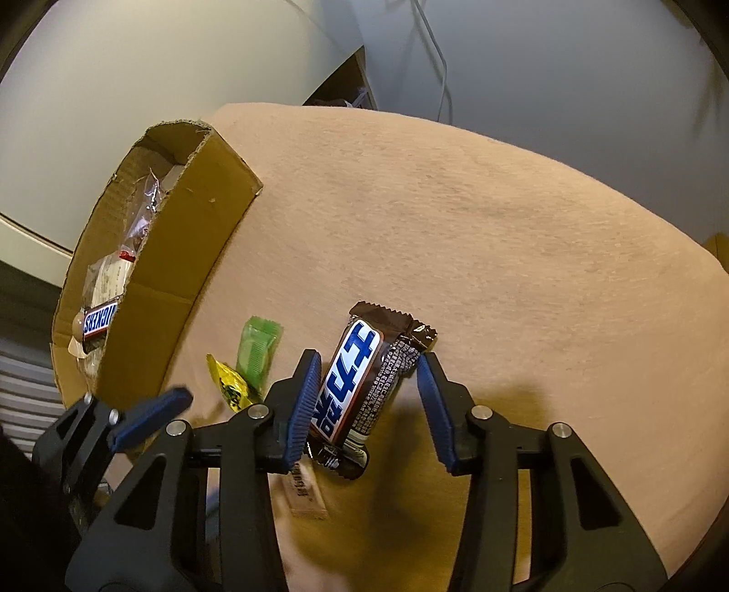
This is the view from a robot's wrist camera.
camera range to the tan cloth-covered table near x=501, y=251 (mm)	129
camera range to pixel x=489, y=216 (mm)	135
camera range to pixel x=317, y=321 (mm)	145
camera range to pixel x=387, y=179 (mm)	157
